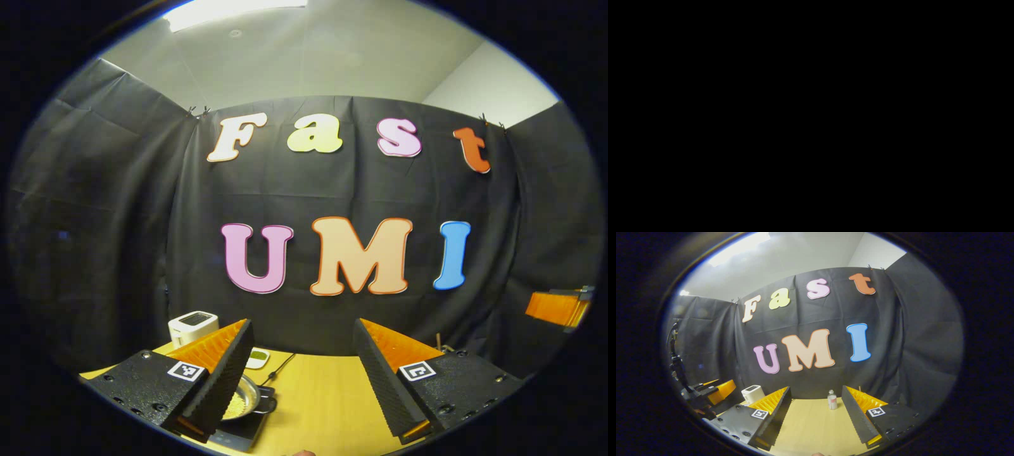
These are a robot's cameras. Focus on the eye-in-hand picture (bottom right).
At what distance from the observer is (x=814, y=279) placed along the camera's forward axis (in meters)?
0.71

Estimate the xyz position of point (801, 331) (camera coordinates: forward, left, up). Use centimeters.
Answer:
(74.7, 10.9, 13.8)

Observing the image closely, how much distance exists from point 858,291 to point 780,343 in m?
0.86

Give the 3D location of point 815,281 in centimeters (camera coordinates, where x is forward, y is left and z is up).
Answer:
(71.0, 0.5, 66.8)

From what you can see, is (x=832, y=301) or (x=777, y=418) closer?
(x=777, y=418)

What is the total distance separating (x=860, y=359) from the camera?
2.387 ft

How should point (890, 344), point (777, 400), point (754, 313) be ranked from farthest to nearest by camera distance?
point (754, 313) → point (890, 344) → point (777, 400)

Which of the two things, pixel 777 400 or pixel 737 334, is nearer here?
pixel 777 400

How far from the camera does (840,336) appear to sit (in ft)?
2.38

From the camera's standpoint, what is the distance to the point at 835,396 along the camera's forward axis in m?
0.60

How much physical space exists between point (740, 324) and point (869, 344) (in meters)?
1.41

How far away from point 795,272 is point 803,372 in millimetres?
1190

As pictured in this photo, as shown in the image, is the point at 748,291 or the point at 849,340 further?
the point at 748,291

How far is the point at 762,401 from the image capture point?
0.281 ft

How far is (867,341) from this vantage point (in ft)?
2.36

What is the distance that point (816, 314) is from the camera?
730mm

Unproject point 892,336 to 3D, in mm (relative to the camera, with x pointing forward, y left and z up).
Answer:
(696, -691, 103)

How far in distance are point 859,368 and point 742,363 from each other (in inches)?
48.65

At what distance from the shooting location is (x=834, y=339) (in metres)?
0.73

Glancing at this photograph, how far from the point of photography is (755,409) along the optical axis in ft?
0.20

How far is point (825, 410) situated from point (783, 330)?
2.617 ft

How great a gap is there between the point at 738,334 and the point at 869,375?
149.3cm

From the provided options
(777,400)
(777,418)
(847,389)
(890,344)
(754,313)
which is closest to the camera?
(777,418)
